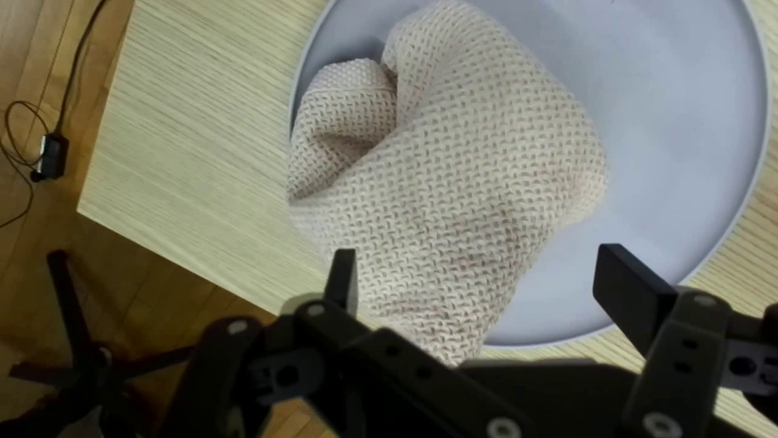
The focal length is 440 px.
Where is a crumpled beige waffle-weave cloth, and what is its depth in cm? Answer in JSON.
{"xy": [450, 170], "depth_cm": 18.6}
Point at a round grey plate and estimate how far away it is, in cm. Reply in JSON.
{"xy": [668, 134], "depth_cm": 25.1}
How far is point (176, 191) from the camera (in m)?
0.301
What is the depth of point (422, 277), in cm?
19.6
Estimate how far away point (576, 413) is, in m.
0.081
